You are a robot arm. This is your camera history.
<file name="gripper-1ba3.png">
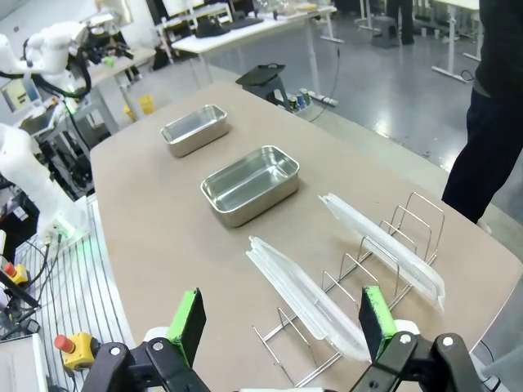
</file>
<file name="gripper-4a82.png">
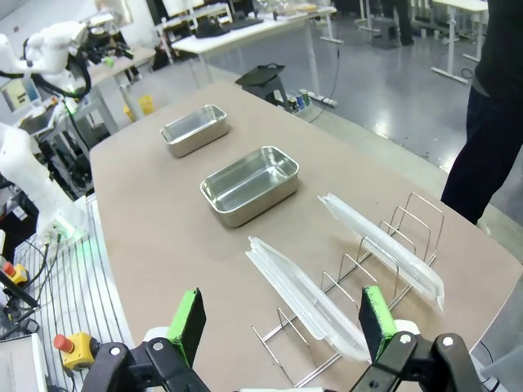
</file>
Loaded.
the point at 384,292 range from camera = 406 mm
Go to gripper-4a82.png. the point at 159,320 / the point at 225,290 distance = 127 mm
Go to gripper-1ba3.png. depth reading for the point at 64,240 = 845 mm
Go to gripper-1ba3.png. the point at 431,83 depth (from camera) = 2530 mm
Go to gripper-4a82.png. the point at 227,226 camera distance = 576 mm
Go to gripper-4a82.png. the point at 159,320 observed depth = 458 mm
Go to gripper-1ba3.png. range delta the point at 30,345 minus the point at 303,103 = -2072 mm
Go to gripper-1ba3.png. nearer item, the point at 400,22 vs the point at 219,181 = the point at 219,181
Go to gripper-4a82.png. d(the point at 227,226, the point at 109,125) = 2265 mm
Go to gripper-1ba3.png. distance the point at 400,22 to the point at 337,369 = 4427 mm
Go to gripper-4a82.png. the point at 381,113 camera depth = 2332 mm
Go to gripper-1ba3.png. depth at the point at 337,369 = 346 mm
